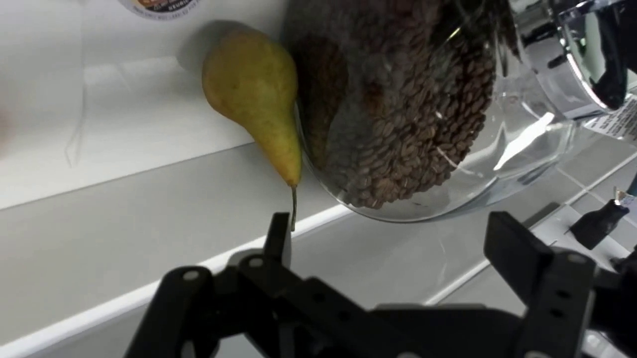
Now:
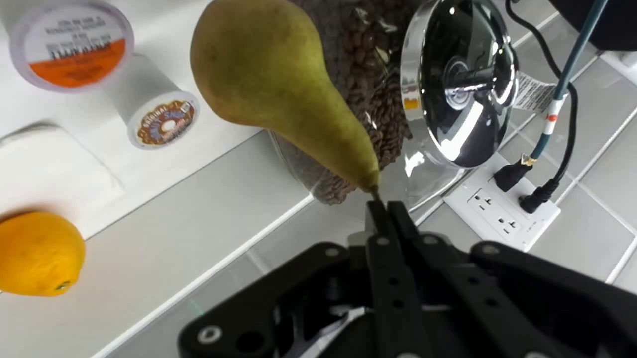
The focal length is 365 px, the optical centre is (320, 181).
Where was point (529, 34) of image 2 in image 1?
hidden
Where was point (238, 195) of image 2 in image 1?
[243, 190]
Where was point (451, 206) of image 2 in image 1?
hidden
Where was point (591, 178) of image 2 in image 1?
out of view
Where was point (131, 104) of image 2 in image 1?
out of view
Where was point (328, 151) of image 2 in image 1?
moved
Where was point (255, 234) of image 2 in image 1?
[255, 238]
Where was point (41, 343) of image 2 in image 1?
out of view
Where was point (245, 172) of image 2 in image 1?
[256, 168]
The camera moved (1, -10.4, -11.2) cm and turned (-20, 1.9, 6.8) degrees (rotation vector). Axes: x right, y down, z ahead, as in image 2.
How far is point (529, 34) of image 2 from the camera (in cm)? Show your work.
In image 1: hidden, so can't triangulate
Depth: about 56.9 cm
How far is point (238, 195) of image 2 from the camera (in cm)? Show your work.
In image 1: (243, 190)
Lens distortion: small
Corrected for the turn = (243, 190) rotated by (20, -1.9, -6.8) degrees = (220, 69)
Shift in y = 69 - 195 = -126 px
Pixels from centre = 69 - 181 = -112 px
Depth = (focal length * move down - pixels from centre * move ahead) / shift = (365 * (-10.4) - (-112) * (-11.2)) / (-126) = (-3796 - 1254.4) / (-126) = -5050.4 / (-126) = 40.1 cm
